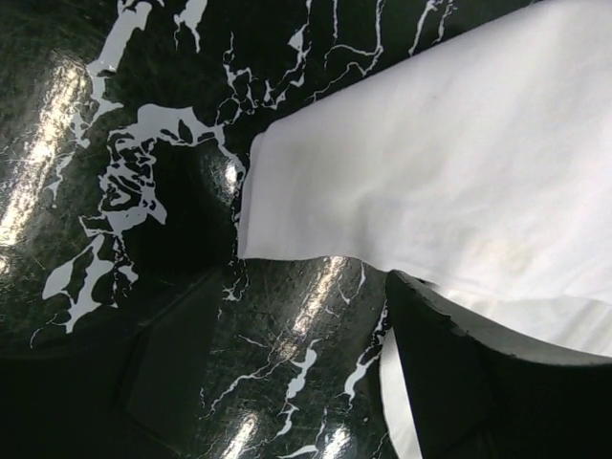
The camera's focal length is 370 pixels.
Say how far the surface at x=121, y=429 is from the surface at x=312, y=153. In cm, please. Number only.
11.1

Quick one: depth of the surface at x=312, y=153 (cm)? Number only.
14.9

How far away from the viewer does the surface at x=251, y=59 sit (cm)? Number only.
13.1

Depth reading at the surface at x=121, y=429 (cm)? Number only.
7.2

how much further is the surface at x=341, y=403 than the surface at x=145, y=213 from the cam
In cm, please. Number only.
6.7

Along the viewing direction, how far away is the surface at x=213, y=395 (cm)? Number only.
17.0

